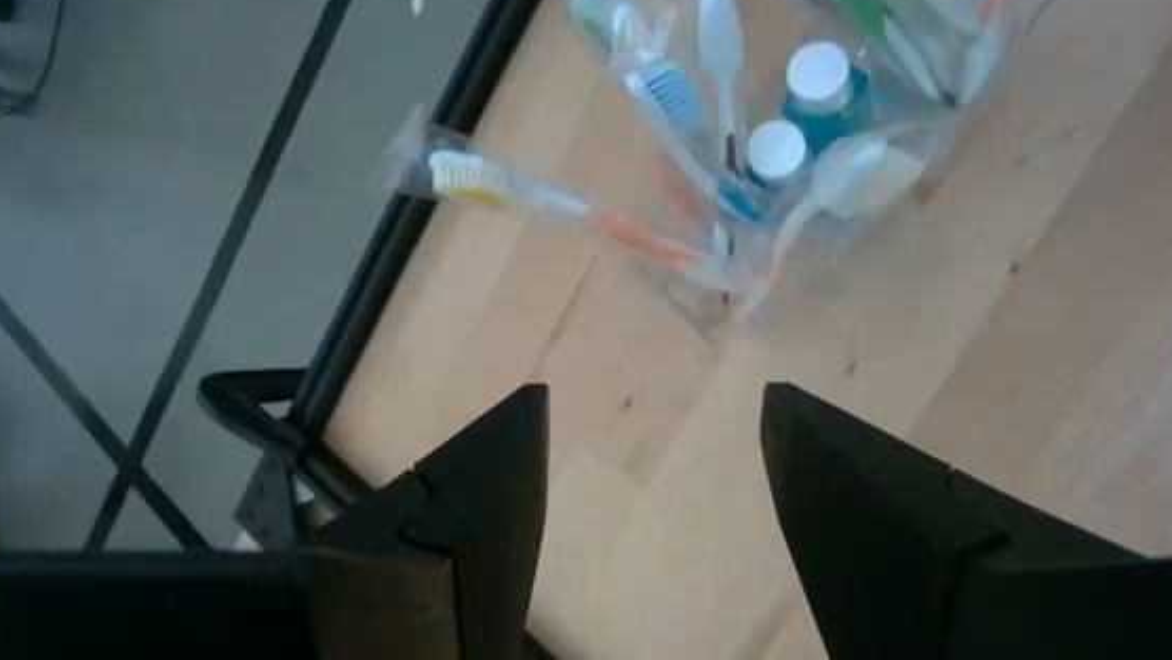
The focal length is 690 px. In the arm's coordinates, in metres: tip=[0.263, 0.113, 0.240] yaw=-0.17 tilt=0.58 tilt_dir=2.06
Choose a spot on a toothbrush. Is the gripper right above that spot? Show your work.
Toothbrush: pixel (717, 24)
Where the gripper would land: (799, 373)
Offset right in the picture ≈ -0.007 m
Offset up in the picture ≈ 0.111 m
Picture right, in the arm's axes = (cos(yaw), sin(yaw)) = (cos(-0.17), sin(-0.17)) = (0.986, -0.169)
Picture up, in the arm's axes = (-sin(yaw), cos(yaw)) = (0.169, 0.986)
Move = offset right × picture right + offset up × picture up = -0.007 × (0.986, -0.169) + 0.111 × (0.169, 0.986) = (0.012, 0.111) m
New position = tip + move = (0.263, 0.113) + (0.012, 0.111) = (0.275, 0.224) m
Distance to move = √(0.012² + 0.111²) = 0.112 m
Lined up (within 0.02 m)? 0.112 ≥ 0.02, so no
